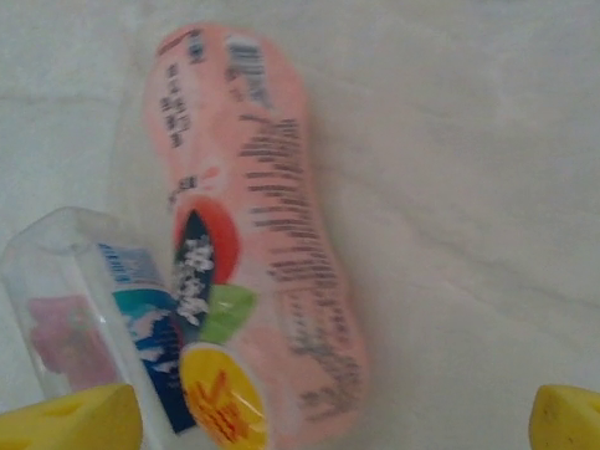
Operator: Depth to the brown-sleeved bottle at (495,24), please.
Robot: not in the image
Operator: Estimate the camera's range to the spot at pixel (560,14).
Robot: about 216 mm
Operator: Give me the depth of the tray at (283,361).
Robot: not visible
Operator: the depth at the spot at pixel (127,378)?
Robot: about 191 mm
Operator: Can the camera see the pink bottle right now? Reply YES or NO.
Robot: YES
